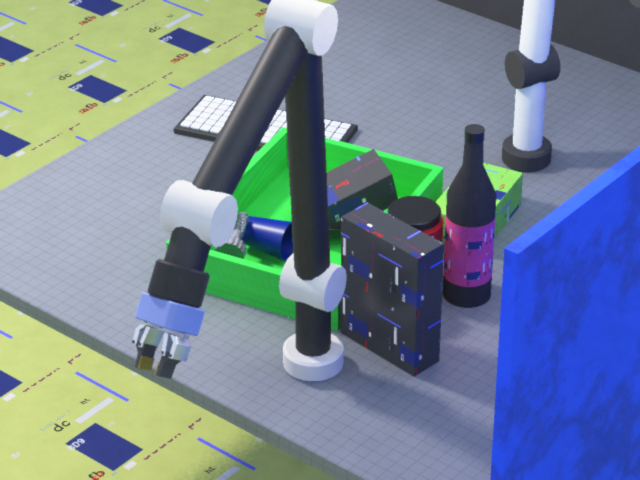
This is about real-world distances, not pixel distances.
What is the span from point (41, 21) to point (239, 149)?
3087 mm

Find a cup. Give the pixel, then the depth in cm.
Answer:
[269,236], 319.4 cm

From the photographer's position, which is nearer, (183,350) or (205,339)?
(183,350)

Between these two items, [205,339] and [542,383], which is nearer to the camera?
[542,383]

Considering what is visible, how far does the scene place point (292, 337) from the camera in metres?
2.998

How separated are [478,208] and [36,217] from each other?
0.780 m

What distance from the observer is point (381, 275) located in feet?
9.624

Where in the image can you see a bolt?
(235, 240)

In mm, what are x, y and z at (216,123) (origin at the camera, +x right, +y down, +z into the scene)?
(-184, -207, 3562)

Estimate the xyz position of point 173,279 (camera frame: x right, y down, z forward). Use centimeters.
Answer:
(-18.5, 5.0, 252.0)

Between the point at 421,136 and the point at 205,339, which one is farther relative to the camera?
the point at 421,136

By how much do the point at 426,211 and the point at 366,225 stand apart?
0.182 m

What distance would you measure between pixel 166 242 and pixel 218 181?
61.0 centimetres

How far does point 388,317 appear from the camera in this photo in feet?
9.716

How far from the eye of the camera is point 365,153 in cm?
325.1

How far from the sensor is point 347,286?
9.859 feet

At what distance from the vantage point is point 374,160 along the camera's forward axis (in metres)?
3.239

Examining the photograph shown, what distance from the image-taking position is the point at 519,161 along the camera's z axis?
135.52 inches

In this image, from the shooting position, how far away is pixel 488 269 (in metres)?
3.098
